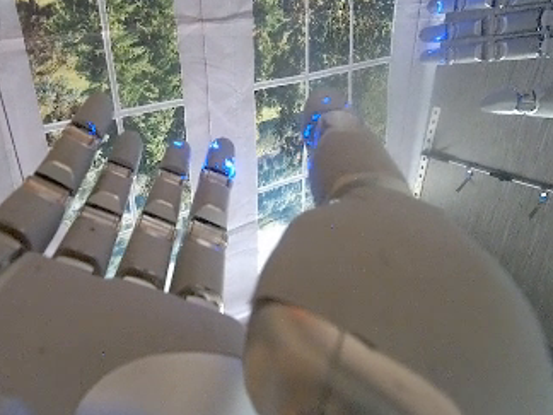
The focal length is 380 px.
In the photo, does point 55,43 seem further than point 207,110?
No

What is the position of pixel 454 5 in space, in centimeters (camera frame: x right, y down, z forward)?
(16.0, -17.5, 39.4)

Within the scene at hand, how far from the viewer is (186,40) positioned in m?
0.596

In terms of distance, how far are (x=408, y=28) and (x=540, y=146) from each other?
1149 mm

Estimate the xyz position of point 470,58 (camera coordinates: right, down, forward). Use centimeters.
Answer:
(17.4, -13.0, 39.9)

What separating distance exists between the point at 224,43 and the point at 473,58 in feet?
1.263

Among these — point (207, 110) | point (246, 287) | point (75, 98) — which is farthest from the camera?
point (246, 287)

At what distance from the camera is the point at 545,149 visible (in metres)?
1.776

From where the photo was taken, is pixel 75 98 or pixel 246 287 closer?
pixel 75 98

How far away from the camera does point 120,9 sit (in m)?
0.515

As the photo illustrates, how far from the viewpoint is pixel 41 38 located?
0.460 metres

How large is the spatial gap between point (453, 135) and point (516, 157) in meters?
0.268

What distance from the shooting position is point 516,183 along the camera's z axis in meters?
1.896

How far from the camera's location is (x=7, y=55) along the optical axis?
1.439 feet

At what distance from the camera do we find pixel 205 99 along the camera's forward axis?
652 mm

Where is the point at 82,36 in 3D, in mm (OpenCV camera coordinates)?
(-278, -227, 494)

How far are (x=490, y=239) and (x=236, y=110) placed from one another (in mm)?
1730

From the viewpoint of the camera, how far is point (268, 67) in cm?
71.5

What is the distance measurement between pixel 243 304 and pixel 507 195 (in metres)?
1.519

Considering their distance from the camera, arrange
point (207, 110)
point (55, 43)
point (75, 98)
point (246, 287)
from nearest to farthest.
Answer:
1. point (55, 43)
2. point (75, 98)
3. point (207, 110)
4. point (246, 287)

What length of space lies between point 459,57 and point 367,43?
1.648 ft

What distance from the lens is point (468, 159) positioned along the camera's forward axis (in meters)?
2.014
